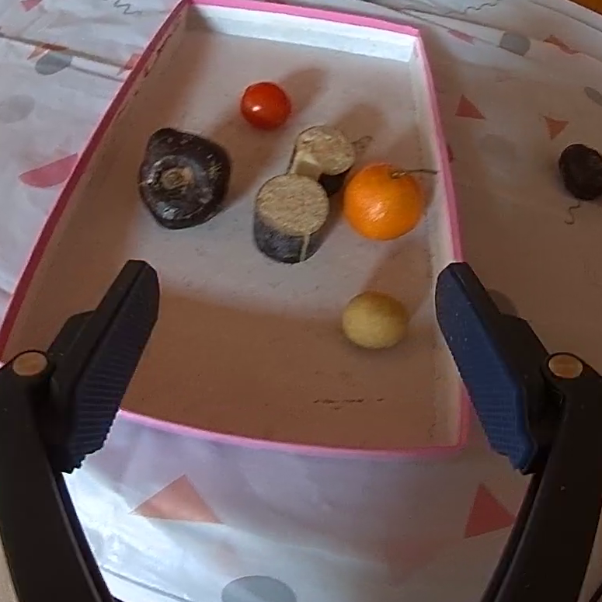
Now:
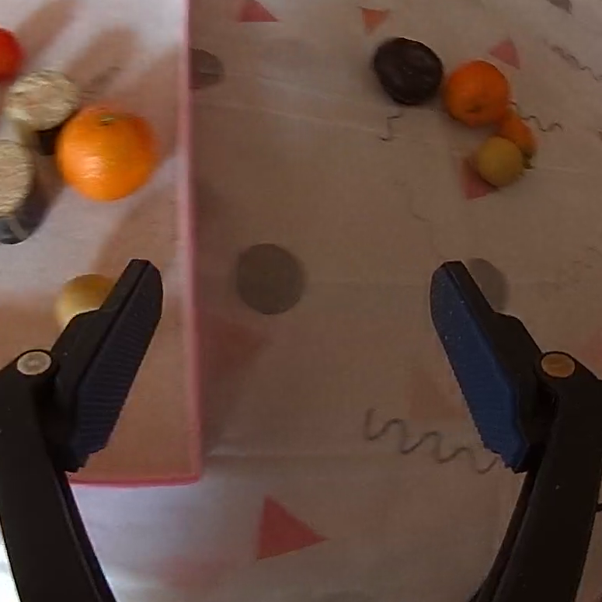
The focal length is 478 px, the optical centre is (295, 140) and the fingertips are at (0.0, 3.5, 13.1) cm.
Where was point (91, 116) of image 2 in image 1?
[379, 170]
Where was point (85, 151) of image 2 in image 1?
[379, 196]
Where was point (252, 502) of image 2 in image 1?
[470, 487]
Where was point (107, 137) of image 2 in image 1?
[396, 188]
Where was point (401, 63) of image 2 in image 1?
[583, 164]
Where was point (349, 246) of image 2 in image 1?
[548, 298]
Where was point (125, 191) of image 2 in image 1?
[396, 234]
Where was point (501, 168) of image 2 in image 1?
out of view
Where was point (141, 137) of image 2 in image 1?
[416, 194]
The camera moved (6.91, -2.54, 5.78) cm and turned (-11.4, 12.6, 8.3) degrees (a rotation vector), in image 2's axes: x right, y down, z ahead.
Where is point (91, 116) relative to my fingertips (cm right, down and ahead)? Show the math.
Same point in image 1: (379, 170)
Lens distortion: too large to triangulate
Depth ≈ 17.5 cm
Right of the camera ≈ -8.0 cm
Down from the camera ≈ -1.0 cm
From the fingertips = (right, down, depth) − fingertips = (-8.0, -1.0, 17.5) − (0.0, 3.5, 13.1) = (-8.0, -4.5, 4.4) cm
Would closing now pinch that exact spot? no
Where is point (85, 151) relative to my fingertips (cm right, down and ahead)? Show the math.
Same point in image 1: (379, 196)
Lens distortion: too large to triangulate
Depth ≈ 17.0 cm
Right of the camera ≈ -8.0 cm
Down from the camera ≈ 0.4 cm
From the fingertips = (right, down, depth) − fingertips = (-8.0, 0.4, 17.0) − (0.0, 3.5, 13.1) = (-8.0, -3.1, 3.9) cm
Would closing now pinch that exact spot? no
